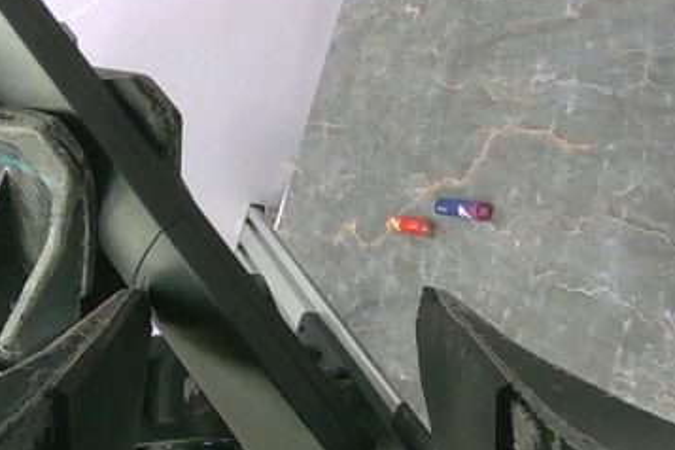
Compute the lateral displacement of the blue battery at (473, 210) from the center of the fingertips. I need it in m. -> Close to 0.106 meters to the right.
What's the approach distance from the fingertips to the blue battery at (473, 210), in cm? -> I'd say 18.2 centimeters.
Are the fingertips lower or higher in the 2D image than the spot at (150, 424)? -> The fingertips are higher in the 2D image.
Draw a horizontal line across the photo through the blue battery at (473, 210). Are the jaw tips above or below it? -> The jaw tips appear below the blue battery at (473, 210) in the photo.
